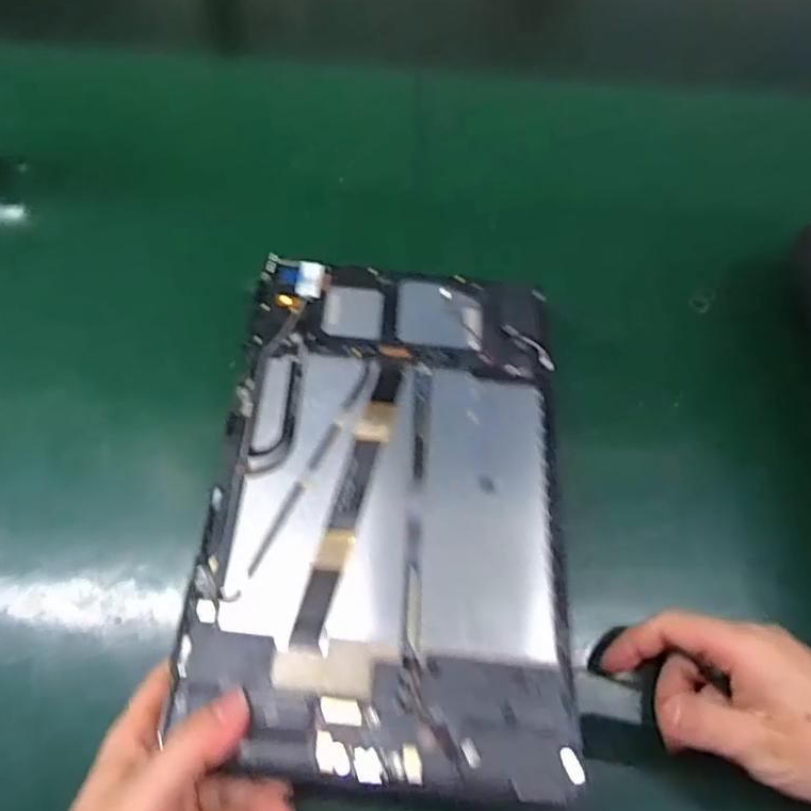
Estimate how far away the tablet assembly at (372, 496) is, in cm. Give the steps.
Edge pixels: (365, 266), (365, 795)
Physical size ≈ 23.4 cm
Size in the image = 795 − 266 = 529 px
Focal length ≈ 670 px
Depth = focal length × physical size ÷ size in the image = 670 × 23.4 ÷ 529 = 29.6 cm
